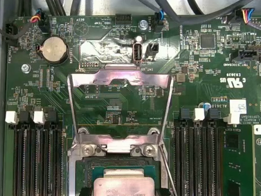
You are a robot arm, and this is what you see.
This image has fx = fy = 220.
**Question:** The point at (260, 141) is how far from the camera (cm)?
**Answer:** around 17.9 centimeters

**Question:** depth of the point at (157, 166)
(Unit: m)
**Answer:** around 0.167 meters

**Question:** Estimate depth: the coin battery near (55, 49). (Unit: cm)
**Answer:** around 17.1 centimeters

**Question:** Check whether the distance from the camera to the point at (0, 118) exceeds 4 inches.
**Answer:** yes

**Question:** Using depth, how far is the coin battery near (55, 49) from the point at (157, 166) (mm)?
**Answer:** around 120 millimeters

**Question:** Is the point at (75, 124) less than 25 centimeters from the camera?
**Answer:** yes

